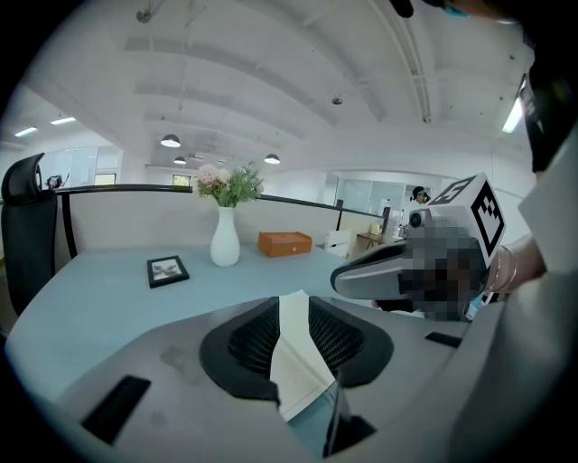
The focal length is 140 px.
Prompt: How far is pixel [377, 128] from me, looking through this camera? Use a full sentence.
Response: The camera is separated from pixel [377, 128] by 107.5 in.

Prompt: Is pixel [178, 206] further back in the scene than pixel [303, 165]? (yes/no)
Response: No.

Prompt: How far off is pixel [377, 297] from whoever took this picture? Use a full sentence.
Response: The z-distance from the camera to pixel [377, 297] is 4.0 in.

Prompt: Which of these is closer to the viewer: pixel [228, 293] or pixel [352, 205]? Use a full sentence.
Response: Pixel [228, 293] and pixel [352, 205] differ in depth, and the closer of them is pixel [228, 293].

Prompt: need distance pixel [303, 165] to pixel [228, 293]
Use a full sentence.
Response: The estimated distance from pixel [228, 293] to pixel [303, 165] is 198.6 in.

